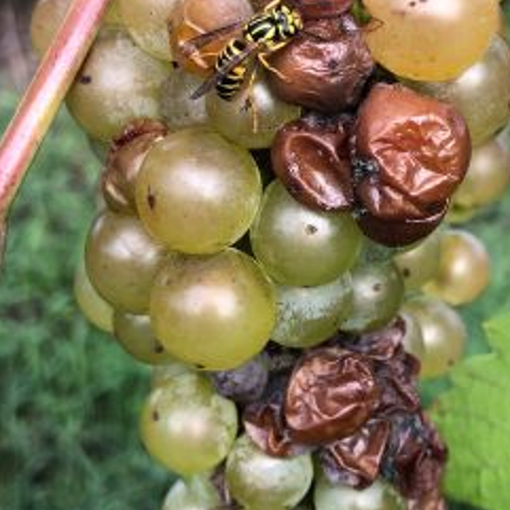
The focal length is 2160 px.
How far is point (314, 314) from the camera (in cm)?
24.5
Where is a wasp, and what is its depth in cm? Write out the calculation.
Pixel: (248, 47)
Endpoints: (193, 98), (293, 7)
Size in pixels = √((293 - 193)² + (98 - 7)²) = 135 px
True size ≈ 1.4 cm
Depth = focal length × true size / size in pixels = 2160 × 1.4 / 135 = 22.4 cm
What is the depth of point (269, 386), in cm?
25.4
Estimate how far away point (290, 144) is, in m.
0.230
